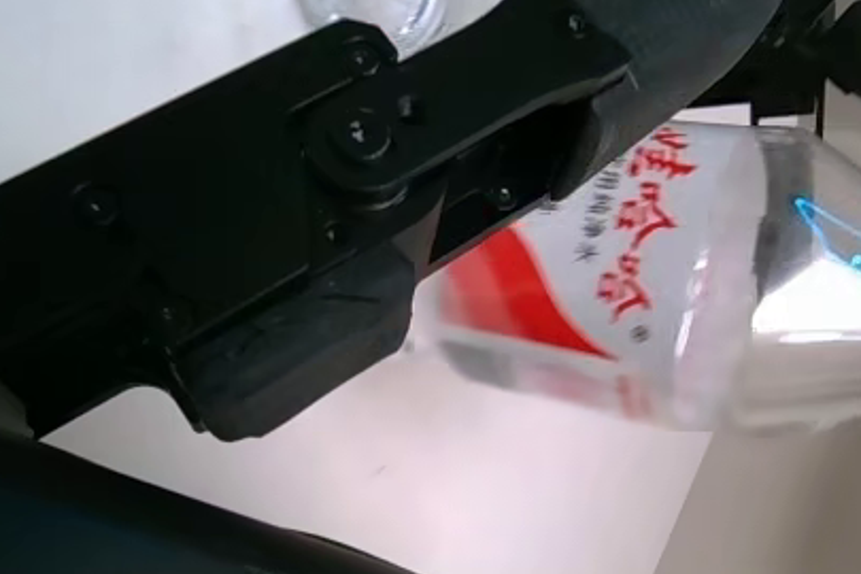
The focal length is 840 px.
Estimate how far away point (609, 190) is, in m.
0.136
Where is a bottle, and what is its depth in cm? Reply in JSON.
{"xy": [730, 279], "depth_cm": 12.9}
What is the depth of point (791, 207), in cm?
13.0
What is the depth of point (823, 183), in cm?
13.2
